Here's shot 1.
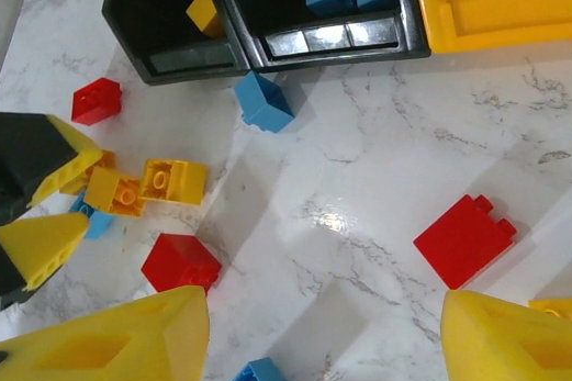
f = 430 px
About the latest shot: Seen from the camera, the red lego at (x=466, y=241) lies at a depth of 0.212 meters.
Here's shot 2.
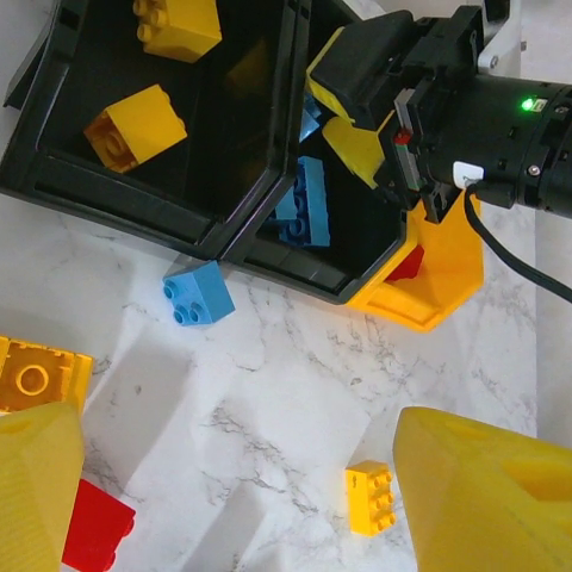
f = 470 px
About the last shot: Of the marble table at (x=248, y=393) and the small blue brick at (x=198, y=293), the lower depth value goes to the small blue brick.
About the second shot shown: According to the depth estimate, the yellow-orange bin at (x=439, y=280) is 0.416 meters from the camera.
